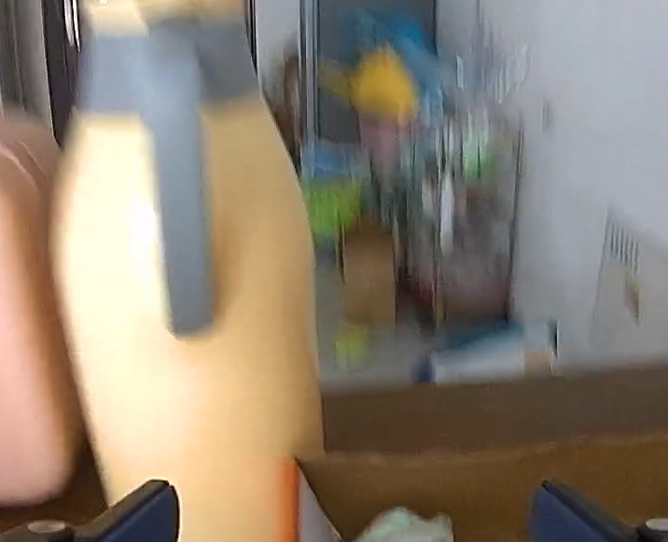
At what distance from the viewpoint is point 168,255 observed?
10.65 inches

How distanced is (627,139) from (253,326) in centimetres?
128.6

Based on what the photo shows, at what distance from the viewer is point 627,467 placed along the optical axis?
0.379m

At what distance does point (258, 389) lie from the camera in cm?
35.1

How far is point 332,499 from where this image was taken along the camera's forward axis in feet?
1.239

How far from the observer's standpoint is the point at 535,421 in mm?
503

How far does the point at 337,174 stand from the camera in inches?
111.25

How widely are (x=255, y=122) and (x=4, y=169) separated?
0.144 m

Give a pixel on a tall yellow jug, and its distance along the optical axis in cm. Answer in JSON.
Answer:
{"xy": [186, 312], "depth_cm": 29.5}

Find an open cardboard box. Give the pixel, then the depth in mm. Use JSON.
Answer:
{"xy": [512, 460], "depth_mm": 373}

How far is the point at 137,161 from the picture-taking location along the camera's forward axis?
297 mm

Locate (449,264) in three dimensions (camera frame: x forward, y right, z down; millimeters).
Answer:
(2116, 351, -21)

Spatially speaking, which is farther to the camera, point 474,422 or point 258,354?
point 474,422

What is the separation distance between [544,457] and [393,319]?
5.865 ft

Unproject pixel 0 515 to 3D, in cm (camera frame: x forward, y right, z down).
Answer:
(40.9, -22.5, 15.9)

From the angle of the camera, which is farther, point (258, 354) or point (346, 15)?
point (346, 15)

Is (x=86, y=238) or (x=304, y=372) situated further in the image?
(x=304, y=372)

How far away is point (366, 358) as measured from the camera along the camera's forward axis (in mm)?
2047

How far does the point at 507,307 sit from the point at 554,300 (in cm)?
36.2
